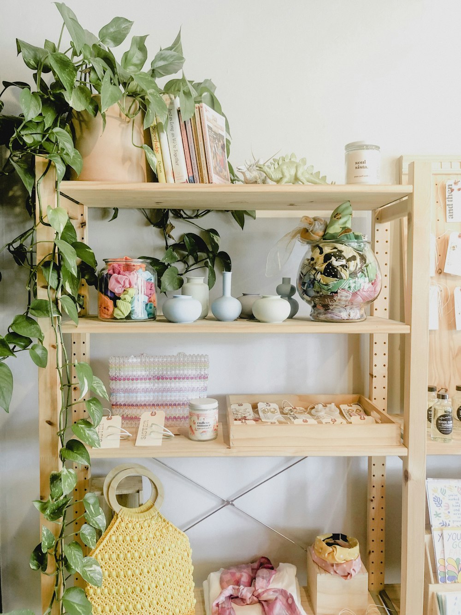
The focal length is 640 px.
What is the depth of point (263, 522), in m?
1.752
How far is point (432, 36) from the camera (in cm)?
168.9
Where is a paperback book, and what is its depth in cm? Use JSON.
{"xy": [215, 144], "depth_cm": 145.2}
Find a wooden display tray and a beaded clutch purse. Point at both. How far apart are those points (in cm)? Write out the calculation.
Wooden display tray: pixel (311, 431), depth ≈ 148.7 cm
Beaded clutch purse: pixel (156, 385), depth ≈ 159.8 cm
Gap across the image ≈ 38.1 cm
Depth gap = 159.8 − 148.7 = 11.1 cm
Straight-line distance = √(gap across the image² + depth gap²) = √(38.1² + 11.1²) = 39.7 cm
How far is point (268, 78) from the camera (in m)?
1.680
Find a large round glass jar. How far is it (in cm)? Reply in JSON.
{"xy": [339, 279], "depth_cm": 143.4}
